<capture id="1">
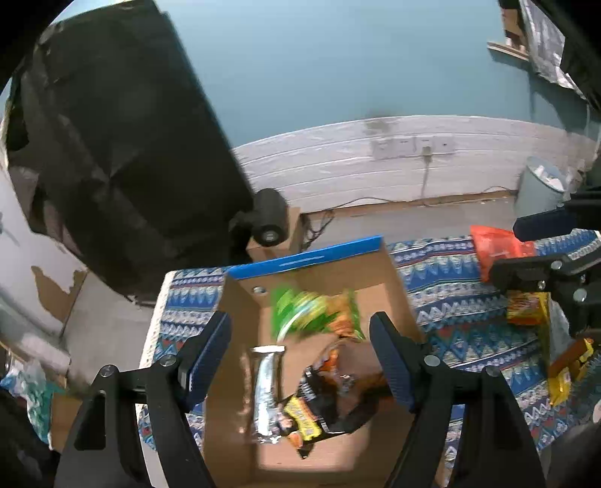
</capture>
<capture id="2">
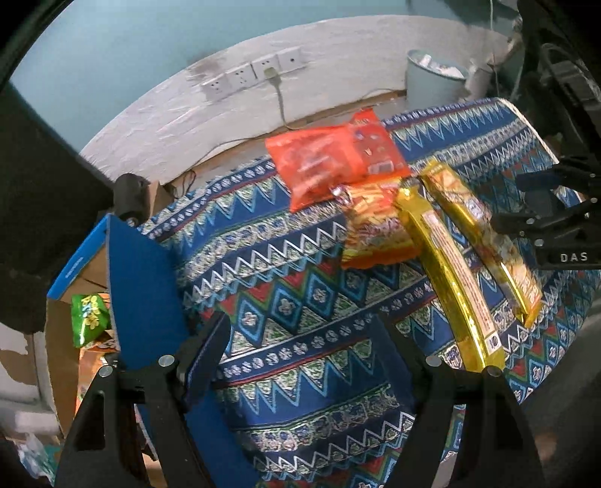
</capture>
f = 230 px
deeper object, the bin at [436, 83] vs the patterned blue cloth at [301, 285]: the bin
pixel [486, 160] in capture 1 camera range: 26.5 inches
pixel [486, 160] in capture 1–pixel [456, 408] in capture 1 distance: 37.9 inches
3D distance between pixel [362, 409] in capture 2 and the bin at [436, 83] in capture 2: 33.7 inches
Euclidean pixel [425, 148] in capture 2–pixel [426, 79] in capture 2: 21.8 inches
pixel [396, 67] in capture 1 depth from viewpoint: 19.6 inches
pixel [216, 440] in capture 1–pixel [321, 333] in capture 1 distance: 8.5 inches
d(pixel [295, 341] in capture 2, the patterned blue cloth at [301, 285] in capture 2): 2.1 inches
